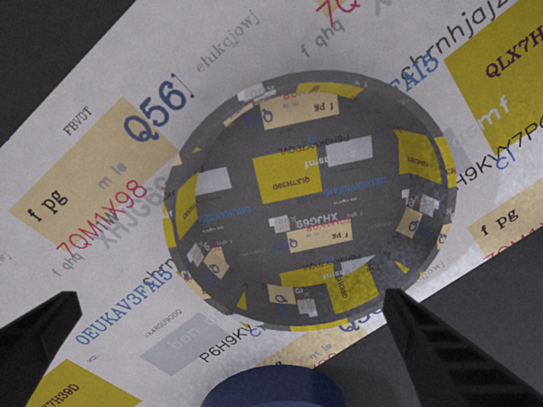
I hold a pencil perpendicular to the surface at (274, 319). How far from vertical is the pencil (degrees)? 75
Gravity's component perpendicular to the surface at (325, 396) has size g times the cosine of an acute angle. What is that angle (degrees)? 90
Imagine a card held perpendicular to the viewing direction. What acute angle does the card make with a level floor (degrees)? 28
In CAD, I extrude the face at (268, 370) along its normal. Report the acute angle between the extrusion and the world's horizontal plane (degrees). 0
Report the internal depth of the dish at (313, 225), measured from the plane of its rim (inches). 0.8
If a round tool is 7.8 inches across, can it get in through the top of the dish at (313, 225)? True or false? false
